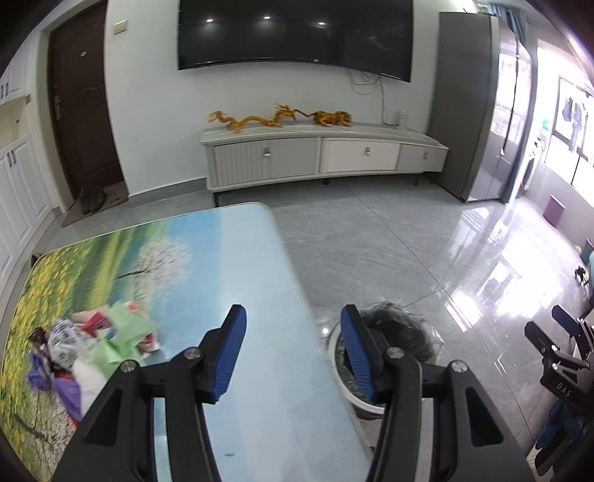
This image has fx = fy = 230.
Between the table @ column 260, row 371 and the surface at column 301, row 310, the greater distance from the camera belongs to the surface at column 301, row 310.
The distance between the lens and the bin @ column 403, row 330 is 42.3 cm.
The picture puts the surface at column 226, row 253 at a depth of 30.6 cm.
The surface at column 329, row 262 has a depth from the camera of 95.0 cm.
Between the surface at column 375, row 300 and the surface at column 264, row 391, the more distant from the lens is the surface at column 375, row 300.
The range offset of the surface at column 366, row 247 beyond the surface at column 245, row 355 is 82.5 cm.
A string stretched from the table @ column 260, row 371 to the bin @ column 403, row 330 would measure 35.7 cm.
